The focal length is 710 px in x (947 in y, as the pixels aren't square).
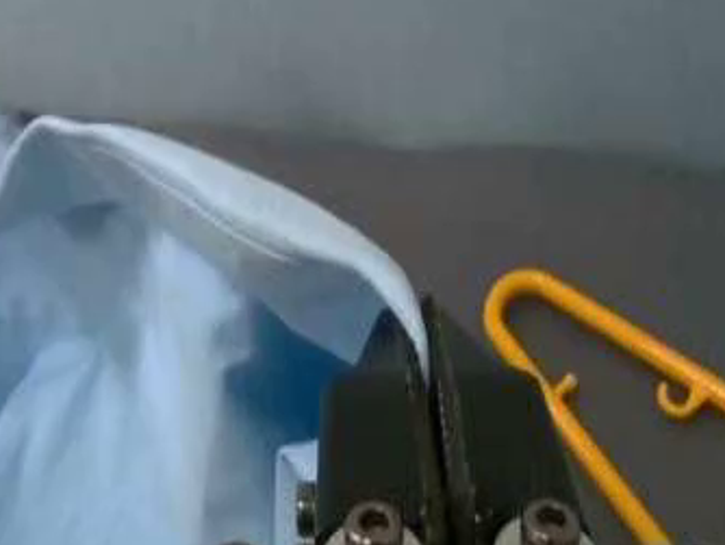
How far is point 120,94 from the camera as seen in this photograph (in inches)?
27.70

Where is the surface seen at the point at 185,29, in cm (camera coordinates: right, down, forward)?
(-15.7, -16.0, 64.0)

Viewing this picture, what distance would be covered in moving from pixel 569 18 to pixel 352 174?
186 mm

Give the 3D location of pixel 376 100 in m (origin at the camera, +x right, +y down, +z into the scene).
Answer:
(0.011, -0.106, 0.602)

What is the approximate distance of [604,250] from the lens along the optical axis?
493 mm

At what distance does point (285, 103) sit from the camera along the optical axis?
0.637 meters

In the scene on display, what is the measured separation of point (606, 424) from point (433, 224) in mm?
180

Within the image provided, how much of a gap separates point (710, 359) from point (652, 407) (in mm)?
47

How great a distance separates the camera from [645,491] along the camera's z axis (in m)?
0.381

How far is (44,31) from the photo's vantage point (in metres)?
0.702

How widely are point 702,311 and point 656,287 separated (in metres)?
0.030

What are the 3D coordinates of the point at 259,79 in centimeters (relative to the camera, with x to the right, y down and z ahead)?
(-9.1, -12.6, 63.6)

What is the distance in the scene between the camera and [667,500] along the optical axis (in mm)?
377

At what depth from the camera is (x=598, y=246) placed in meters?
0.496

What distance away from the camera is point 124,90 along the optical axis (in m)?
0.699

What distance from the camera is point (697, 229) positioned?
0.489m
